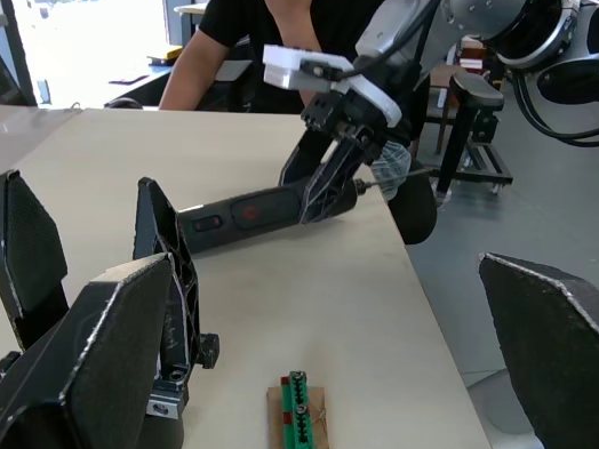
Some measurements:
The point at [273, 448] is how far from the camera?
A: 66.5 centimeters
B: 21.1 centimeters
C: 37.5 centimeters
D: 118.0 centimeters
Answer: B: 21.1 centimeters
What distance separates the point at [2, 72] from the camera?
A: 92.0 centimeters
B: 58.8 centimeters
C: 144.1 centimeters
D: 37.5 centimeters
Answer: A: 92.0 centimeters
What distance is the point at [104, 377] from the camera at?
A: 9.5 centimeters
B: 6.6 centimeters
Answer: B: 6.6 centimeters
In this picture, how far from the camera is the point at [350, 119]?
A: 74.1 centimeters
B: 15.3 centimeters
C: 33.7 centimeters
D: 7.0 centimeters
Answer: C: 33.7 centimeters
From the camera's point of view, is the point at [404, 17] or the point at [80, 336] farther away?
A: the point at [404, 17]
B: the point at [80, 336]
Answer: A: the point at [404, 17]
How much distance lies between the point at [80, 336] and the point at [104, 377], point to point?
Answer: 0.7 centimeters
